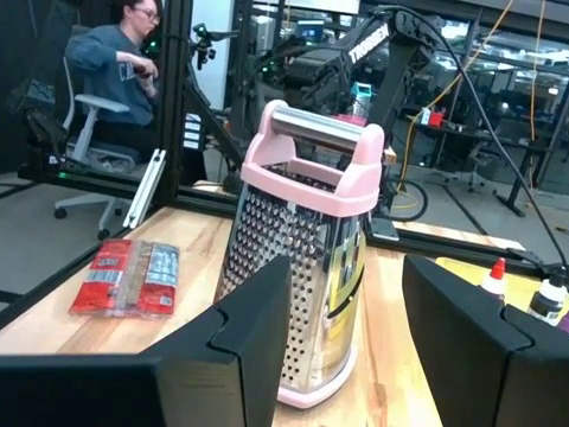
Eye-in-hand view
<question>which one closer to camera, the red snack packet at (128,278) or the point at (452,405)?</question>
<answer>The point at (452,405).</answer>
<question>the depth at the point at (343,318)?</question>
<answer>The camera is 34.2 cm from the point at (343,318).</answer>
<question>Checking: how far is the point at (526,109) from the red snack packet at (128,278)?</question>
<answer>The distance is about 497.0 cm.</answer>
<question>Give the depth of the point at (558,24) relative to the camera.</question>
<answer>Approximately 383.6 cm.</answer>
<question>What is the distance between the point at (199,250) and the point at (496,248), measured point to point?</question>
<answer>About 58.9 cm, straight-line.</answer>
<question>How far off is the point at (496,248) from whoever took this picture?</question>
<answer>Around 76.5 cm.</answer>
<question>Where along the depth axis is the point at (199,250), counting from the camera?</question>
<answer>Depth: 61.0 cm.</answer>
